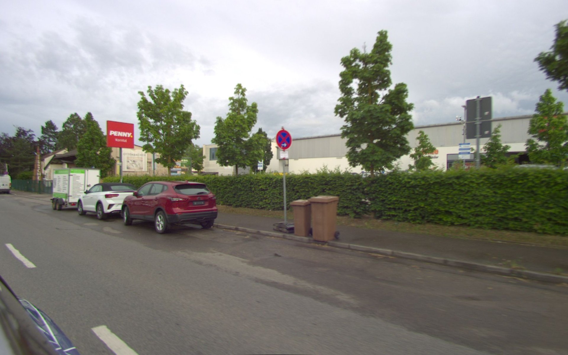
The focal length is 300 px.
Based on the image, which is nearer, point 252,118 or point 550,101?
point 252,118

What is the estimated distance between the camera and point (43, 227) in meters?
10.0

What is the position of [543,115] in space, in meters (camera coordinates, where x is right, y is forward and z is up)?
(17.43, 19.51, 3.90)

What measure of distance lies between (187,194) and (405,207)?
662 centimetres

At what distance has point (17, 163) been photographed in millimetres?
75490

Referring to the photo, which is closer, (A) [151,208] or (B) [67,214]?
(A) [151,208]

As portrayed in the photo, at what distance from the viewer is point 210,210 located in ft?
30.7

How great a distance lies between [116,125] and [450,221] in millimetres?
24062

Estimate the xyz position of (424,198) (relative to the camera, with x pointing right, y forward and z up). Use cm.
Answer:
(421, 855, -63)

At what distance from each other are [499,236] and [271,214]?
288 inches

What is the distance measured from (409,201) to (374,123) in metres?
2.50

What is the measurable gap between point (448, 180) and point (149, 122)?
1705 centimetres

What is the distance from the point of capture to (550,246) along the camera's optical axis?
20.7ft

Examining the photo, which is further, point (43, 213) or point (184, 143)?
point (184, 143)

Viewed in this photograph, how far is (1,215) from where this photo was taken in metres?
13.8

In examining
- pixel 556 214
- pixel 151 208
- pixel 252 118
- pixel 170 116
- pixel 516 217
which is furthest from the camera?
pixel 170 116

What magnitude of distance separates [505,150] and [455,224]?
56.7 feet

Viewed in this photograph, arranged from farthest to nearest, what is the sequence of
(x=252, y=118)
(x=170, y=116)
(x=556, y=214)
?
1. (x=170, y=116)
2. (x=252, y=118)
3. (x=556, y=214)

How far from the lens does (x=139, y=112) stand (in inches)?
725

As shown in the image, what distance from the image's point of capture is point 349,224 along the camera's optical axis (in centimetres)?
908

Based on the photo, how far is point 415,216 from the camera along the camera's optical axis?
8.68 m

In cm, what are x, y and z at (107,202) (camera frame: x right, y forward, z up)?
(-698, 1196, -104)

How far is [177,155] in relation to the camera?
792 inches
